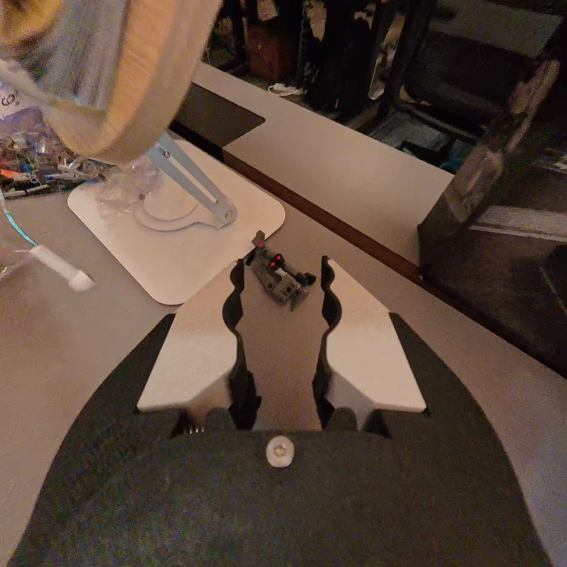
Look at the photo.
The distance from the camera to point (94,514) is 0.041 m.
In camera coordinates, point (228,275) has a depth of 0.113 m.
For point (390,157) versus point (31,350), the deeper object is point (390,157).
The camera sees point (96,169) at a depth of 0.290 m.
